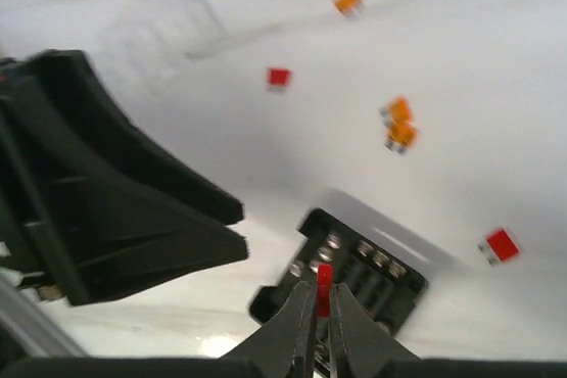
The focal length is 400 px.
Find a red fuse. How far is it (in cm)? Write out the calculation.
Position in the image: (501, 247)
Edge pixels: (489, 234), (507, 260)
Size in the image = √((507 − 489)² + (260 − 234)²) = 32 px
Actual size ≈ 1.9 cm
Distance = focal length × actual size ÷ size in the image = 400 × 1.9 ÷ 32 = 23.8 cm
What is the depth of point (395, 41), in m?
0.294
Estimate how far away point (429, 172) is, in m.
0.272
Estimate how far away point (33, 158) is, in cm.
15.2
